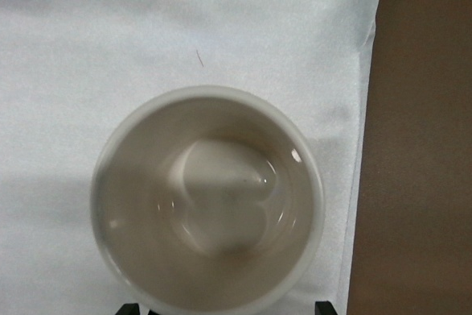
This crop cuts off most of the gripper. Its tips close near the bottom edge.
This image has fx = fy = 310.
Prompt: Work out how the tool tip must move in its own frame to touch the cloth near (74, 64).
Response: left: 10.6 cm; up: 14.1 cm; forward: 6.2 cm

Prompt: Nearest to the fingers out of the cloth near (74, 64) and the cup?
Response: the cup

